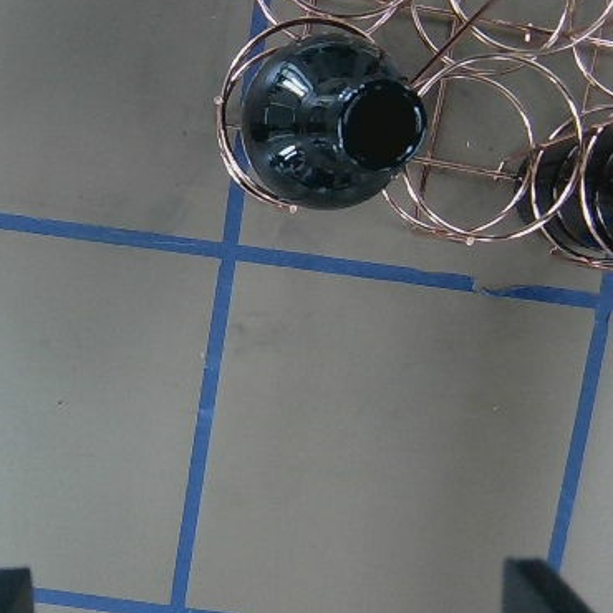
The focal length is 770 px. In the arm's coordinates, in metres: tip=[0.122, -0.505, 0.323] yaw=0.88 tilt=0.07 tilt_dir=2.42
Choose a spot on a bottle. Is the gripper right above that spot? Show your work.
Bottle: pixel (332, 118)
Going straight down, the gripper lands at: (225, 365)
Gap right in the picture: about 0.028 m
Gap up in the picture: about 0.106 m
Picture right, in the arm's axes = (cos(yaw), sin(yaw)) = (cos(0.88), sin(0.88)) = (0.637, 0.771)
Picture up, in the arm's axes = (-sin(yaw), cos(yaw)) = (-0.771, 0.637)
Move = gap right * picture right + gap up * picture up = 0.028 * (0.637, 0.771) + 0.106 * (-0.771, 0.637) = (-0.064, 0.089) m
New position = tip + move = (0.122, -0.505) + (-0.064, 0.089) = (0.058, -0.416) m
Distance to move = sqrt((-0.064)^2 + 0.089^2) = 0.110 m
Lined up (within 0.02 m)? 0.110 >= 0.02, so no
